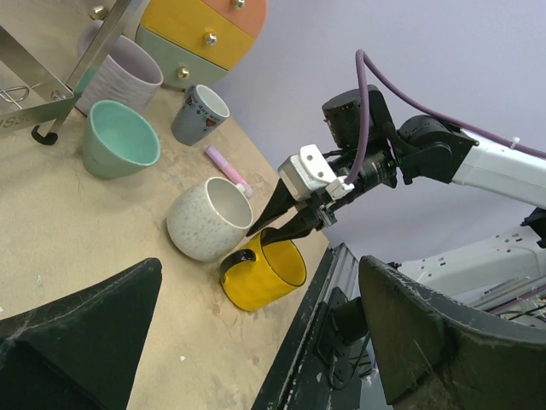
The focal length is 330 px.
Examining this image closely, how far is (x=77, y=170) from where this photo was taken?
371 mm

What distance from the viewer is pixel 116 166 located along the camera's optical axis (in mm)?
360

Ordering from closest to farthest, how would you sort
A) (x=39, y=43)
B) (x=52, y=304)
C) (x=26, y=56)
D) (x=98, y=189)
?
1. (x=52, y=304)
2. (x=26, y=56)
3. (x=98, y=189)
4. (x=39, y=43)

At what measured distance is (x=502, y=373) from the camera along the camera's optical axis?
0.056m

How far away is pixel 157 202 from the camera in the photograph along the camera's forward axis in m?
0.439

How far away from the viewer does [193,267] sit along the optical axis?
1.383ft

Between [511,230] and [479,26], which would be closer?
[511,230]

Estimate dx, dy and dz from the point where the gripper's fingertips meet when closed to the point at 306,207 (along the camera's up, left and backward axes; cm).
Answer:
(2.5, -4.1, -22.1)

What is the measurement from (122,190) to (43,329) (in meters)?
0.363

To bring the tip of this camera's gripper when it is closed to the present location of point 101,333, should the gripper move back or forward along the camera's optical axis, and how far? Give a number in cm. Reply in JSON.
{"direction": "back", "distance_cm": 5.1}

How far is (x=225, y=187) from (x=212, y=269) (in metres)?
0.112

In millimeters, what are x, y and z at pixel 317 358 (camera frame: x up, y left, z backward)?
(-228, -62, -502)

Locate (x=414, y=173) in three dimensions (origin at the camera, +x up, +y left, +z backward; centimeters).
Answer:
(4.1, -16.3, -39.5)

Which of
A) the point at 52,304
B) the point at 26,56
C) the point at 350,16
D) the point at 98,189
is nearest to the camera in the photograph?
the point at 52,304

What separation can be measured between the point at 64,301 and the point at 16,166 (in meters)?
0.306

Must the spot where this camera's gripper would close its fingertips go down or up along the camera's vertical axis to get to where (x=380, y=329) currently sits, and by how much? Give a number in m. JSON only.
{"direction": "down", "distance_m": 0.018}

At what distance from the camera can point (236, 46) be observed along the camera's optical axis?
62.0 centimetres

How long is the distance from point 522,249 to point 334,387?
323 millimetres

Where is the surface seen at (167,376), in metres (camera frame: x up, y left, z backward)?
(-0.161, 0.105, -0.315)

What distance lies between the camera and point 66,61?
1.521ft

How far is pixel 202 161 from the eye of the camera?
58.4cm

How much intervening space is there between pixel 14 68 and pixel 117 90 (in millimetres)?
108

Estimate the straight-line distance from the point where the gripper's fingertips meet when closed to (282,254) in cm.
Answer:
31.3

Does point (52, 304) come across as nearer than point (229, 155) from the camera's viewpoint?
Yes

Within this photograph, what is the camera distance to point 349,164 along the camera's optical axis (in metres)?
0.400

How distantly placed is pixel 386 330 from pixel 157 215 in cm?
36.8

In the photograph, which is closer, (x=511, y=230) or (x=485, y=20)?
(x=511, y=230)
